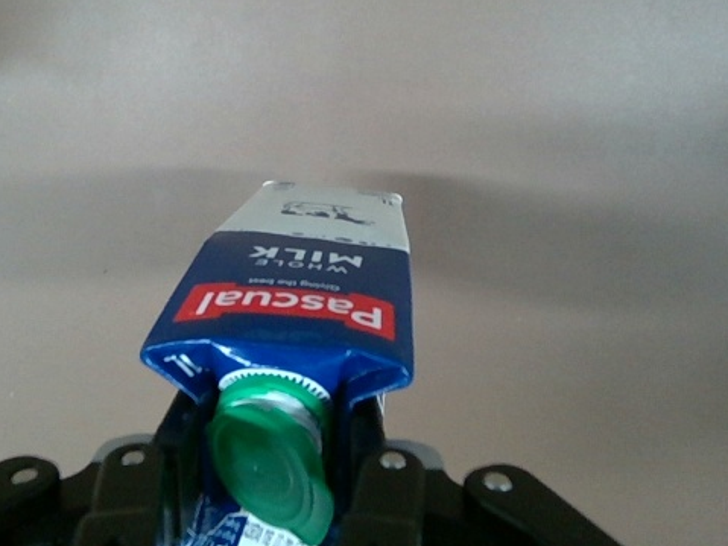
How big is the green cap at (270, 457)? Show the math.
Real size ≈ 3.4 cm
Opposite edges: (264, 374), (275, 525)
Apparent size = √((275 - 264)² + (525 - 374)²) = 151 px
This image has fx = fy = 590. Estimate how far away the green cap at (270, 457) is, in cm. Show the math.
Depth = focal length · real size / apparent size = 590 · 3.4 / 151 = 13.3 cm
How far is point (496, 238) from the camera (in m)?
0.481
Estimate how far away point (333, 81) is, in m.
0.464
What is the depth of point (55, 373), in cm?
53.3
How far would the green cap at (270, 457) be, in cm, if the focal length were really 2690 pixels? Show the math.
Depth = focal length · real size / apparent size = 2690 · 3.4 / 151 = 60.6 cm
